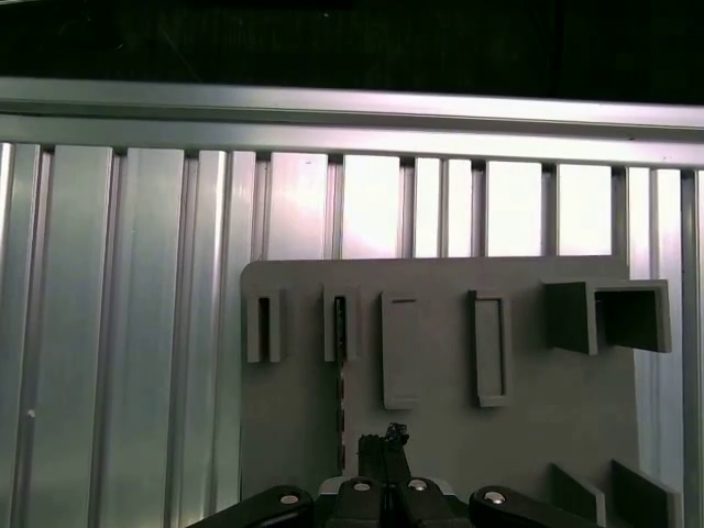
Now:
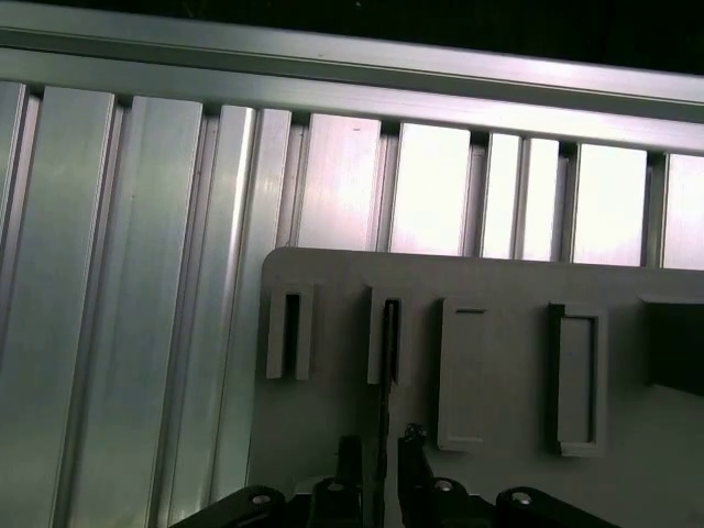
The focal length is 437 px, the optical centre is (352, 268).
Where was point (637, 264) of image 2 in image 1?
[537, 253]
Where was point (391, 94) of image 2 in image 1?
[334, 131]
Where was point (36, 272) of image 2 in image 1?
[61, 294]
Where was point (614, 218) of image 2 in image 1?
[518, 218]
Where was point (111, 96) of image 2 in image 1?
[109, 149]
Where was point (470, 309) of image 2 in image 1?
[403, 299]
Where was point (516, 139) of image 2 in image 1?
[437, 160]
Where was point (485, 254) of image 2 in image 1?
[417, 253]
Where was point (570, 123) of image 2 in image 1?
[478, 145]
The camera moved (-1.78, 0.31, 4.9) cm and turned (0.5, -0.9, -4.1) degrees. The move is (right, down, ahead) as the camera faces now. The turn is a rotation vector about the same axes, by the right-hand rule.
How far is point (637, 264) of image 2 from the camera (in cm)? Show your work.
Same point in image 1: (537, 253)
Lens distortion: small
Without the rotation = (537, 253) rotated by (-0.5, 0.9, 4.1) degrees = (546, 270)
Parallax in x = 546 - 637 = -91 px
Pixels from centre = 546 - 352 = 194 px
Depth = (focal length × move right - pixels from centre × move ahead) / parallax = (437 × (-1.78) - 194 × 4.9) / (-91) = (-777.86 - 950.6) / (-91) = -1728.46 / (-91) = 19.0 cm
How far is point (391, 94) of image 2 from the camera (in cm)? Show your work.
Same point in image 1: (334, 131)
Lens distortion: small
Without the rotation = (334, 131) rotated by (-0.5, 0.9, 4.1) degrees = (351, 135)
Parallax in y = 135 - 94 = 41 px
Pixels from centre = 135 - 268 = -133 px
Depth = (focal length × move down - pixels from centre × move ahead) / parallax = (437 × 0.31 - (-133) × 4.9) / 41 = (135.47 - (-651.7)) / 41 = 787.17 / 41 = 19.2 cm
